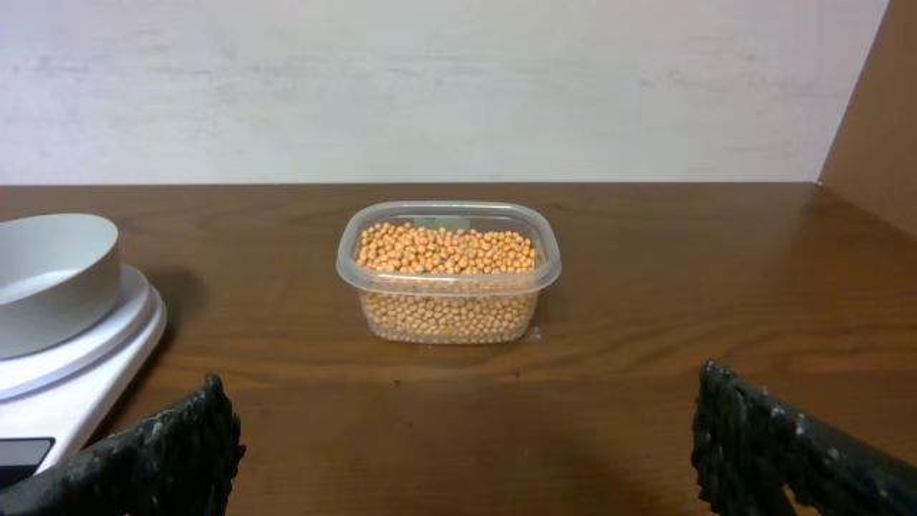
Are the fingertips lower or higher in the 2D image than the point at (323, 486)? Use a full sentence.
The fingertips are higher in the 2D image.
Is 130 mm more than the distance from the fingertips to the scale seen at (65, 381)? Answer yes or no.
No
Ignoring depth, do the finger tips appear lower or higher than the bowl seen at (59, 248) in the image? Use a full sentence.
In the image, the finger tips appear lower than the bowl seen at (59, 248).
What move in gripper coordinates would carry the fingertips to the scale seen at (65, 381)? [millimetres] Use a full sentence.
It's 235 mm to the left, 112 mm down and 146 mm forward.
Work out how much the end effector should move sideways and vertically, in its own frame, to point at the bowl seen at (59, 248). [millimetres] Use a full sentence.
The gripper should go 280 mm to the left and 59 mm down.
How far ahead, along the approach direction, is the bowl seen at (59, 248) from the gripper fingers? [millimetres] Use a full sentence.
Depth-wise, along the approach, the bowl seen at (59, 248) lies in front of the fingers by 223 mm.
